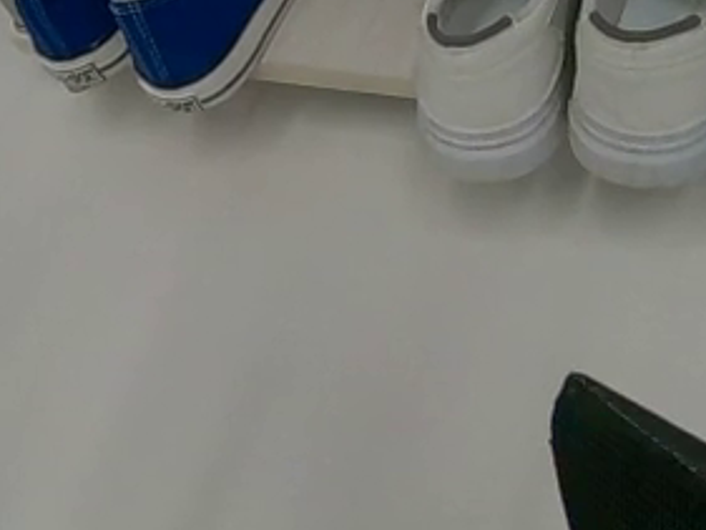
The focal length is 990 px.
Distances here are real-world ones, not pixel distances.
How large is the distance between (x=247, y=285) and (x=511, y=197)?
0.152 metres

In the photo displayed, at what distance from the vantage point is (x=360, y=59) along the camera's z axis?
1.737ft

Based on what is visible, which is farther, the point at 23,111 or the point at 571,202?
the point at 23,111

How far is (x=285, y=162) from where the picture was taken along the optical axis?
0.588 m

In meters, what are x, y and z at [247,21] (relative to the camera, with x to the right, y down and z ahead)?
(-0.059, -0.136, 0.545)

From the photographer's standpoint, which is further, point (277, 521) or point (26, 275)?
point (26, 275)

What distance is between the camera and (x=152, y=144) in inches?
24.50

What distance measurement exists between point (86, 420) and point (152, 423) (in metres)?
0.040

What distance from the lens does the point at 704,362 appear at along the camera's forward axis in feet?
1.542

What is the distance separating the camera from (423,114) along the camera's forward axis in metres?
0.462

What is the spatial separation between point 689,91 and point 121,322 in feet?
1.067

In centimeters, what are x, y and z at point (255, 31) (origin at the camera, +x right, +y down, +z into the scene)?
(-5.5, -13.1, 55.0)

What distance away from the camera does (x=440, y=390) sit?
0.493 meters

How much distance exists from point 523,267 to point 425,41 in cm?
14.1

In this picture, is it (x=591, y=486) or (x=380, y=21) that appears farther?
(x=380, y=21)

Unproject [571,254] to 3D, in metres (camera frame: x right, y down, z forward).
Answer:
(0.111, -0.005, 0.513)

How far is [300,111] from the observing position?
604 mm

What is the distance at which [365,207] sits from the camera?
0.558 metres

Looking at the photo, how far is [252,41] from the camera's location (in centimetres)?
54.9

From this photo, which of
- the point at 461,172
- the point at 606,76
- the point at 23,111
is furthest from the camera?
the point at 23,111

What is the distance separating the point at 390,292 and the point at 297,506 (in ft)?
0.402

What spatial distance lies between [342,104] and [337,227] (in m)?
0.087

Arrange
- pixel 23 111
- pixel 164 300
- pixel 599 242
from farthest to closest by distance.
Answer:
pixel 23 111 → pixel 164 300 → pixel 599 242
